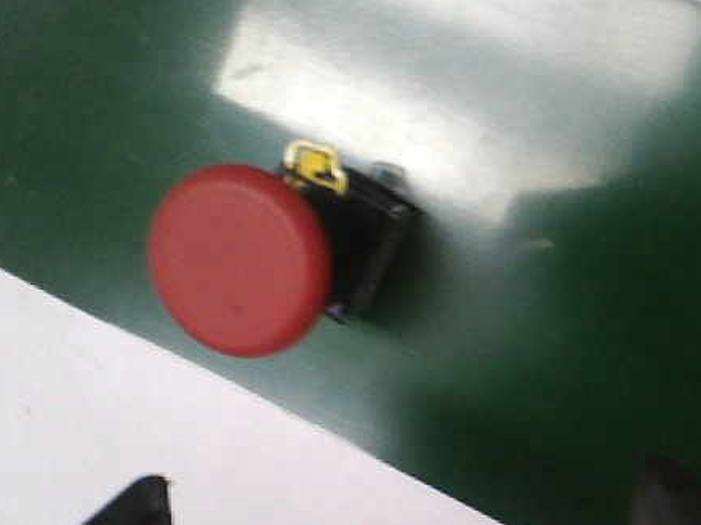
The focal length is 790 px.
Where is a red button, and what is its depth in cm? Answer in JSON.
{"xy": [239, 252], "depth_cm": 17.2}
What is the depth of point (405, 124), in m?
0.22
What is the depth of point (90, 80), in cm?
24.1
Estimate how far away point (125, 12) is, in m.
0.24
